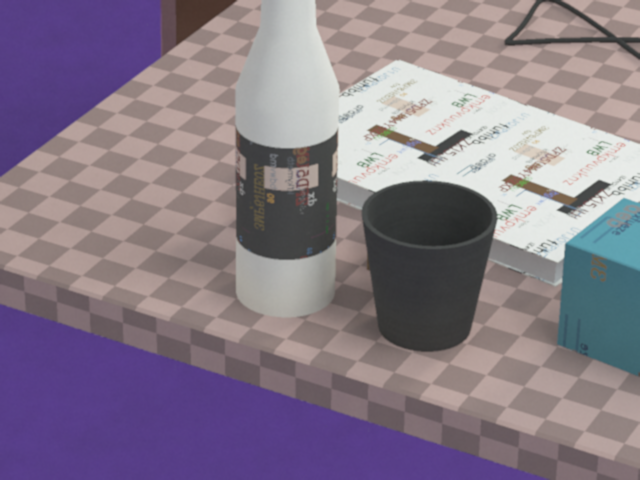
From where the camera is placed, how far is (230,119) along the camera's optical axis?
5.485ft

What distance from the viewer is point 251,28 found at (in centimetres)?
179.4

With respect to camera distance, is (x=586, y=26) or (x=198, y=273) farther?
(x=586, y=26)

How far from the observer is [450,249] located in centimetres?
138.1

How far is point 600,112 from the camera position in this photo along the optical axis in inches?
66.49

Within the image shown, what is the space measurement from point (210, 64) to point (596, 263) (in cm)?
44.4

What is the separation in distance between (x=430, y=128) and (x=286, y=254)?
0.750 ft

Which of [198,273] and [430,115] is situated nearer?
[198,273]

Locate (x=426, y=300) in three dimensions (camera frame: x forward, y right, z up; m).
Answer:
(1.403, 0.061, -0.035)

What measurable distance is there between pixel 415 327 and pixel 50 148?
33.8cm

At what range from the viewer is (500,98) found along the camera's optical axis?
65.58 inches

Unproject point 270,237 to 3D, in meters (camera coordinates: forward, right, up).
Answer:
(1.431, -0.029, 0.001)

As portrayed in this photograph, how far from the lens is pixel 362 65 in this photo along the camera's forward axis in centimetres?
174.5

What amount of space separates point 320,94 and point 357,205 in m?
0.189

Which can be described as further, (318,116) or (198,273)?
(198,273)

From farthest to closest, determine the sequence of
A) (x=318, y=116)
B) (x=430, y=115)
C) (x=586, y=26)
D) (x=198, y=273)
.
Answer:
1. (x=586, y=26)
2. (x=430, y=115)
3. (x=198, y=273)
4. (x=318, y=116)

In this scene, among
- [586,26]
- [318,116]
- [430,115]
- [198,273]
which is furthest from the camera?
[586,26]

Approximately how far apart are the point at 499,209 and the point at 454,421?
19.8 centimetres

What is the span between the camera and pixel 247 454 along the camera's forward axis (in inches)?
113.68

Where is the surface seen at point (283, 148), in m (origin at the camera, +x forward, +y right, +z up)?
(1.399, -0.021, 0.052)

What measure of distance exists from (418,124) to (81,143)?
8.90 inches

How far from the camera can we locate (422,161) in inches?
62.52

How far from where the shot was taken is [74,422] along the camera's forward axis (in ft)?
9.640
